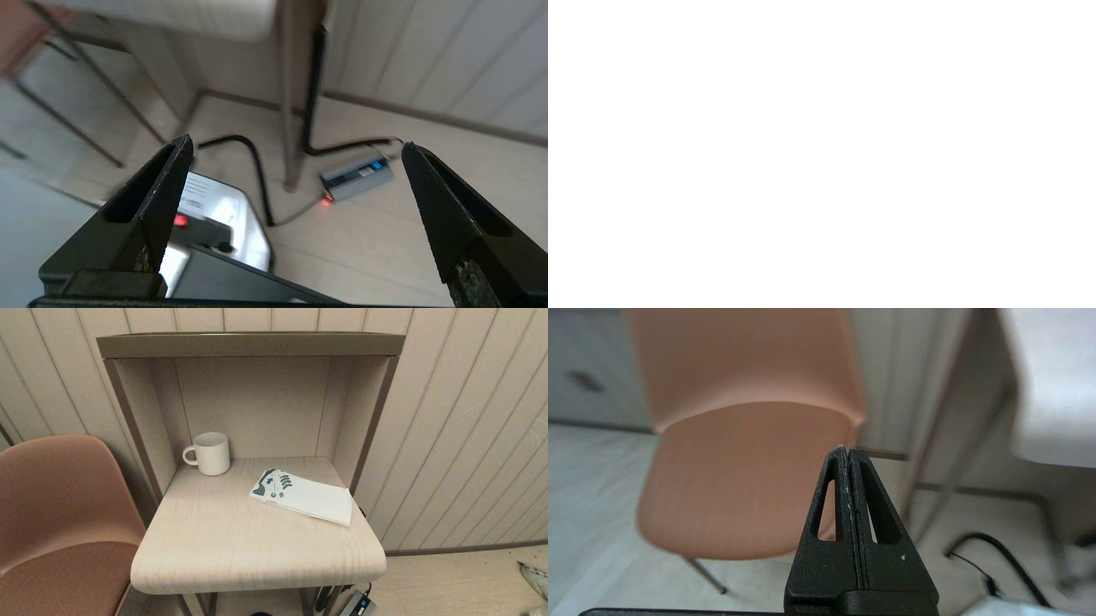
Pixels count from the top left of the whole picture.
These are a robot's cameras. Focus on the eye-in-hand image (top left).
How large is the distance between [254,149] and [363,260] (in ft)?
1.724

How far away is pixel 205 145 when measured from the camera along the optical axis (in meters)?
1.059

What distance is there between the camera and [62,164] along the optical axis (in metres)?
1.122

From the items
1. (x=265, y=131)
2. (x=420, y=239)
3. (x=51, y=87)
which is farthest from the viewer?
(x=51, y=87)

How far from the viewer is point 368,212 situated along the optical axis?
894 millimetres

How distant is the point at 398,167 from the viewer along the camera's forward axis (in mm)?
949

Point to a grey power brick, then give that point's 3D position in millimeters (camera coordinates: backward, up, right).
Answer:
(358, 176), at (-921, -71, 273)

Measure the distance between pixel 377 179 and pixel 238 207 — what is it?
1.589 ft

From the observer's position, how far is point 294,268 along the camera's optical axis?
858mm

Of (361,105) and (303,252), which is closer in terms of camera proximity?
(303,252)

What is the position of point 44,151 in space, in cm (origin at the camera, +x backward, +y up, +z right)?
(-115.9, 1.8, -99.2)

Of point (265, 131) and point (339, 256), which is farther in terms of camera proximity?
point (265, 131)

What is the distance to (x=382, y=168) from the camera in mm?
922

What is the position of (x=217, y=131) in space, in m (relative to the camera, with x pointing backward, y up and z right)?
(-1.083, 0.095, -0.232)

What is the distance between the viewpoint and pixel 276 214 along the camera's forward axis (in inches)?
36.28

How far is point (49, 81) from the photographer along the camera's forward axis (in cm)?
132.4

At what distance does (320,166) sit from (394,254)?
0.366 m

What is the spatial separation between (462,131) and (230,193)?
0.880m
